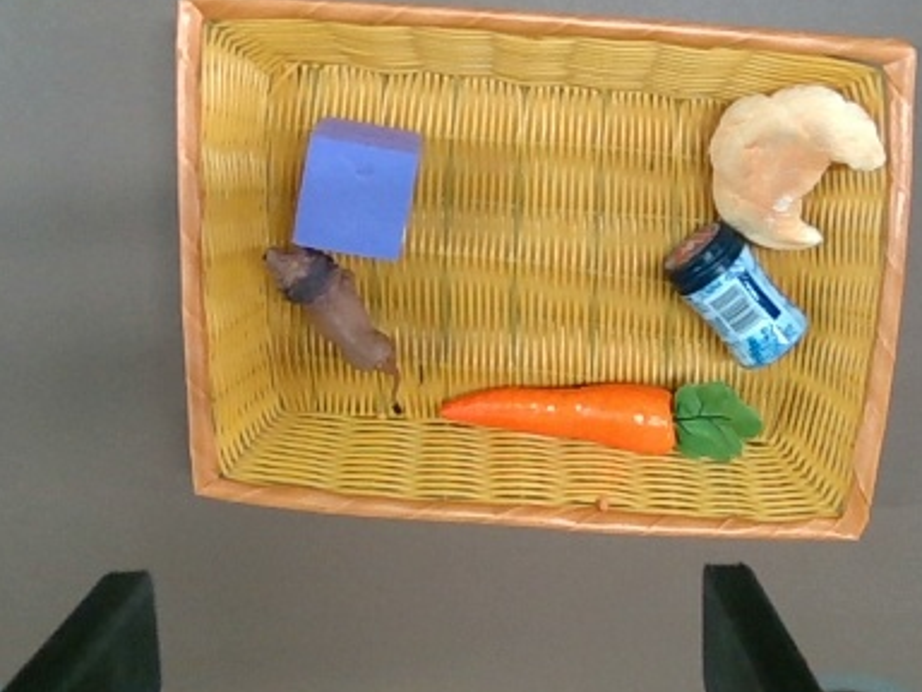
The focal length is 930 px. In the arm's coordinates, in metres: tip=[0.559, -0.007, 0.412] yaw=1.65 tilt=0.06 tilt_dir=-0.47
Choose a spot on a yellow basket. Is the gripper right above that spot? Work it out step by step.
Yellow basket: at (539, 30)
Going straight down, the gripper lands at: (493, 225)
Error right in the picture ≈ 0.028 m
Error up in the picture ≈ 0.112 m
Picture right, in the arm's axes = (cos(yaw), sin(yaw)) = (cos(1.65), sin(1.65)) = (-0.079, 0.997)
Picture up, in the arm's axes = (-sin(yaw), cos(yaw)) = (-0.997, -0.079)
Move = error right × picture right + error up × picture up = 0.028 × (-0.079, 0.997) + 0.112 × (-0.997, -0.079) = (-0.114, 0.019) m
Target = tip + move = (0.559, -0.007) + (-0.114, 0.019) = (0.445, 0.012) m
Distance to move = √((-0.114)² + 0.019²) = 0.116 m
Lined up (within 0.02 m)? 0.116 ≥ 0.02, so no
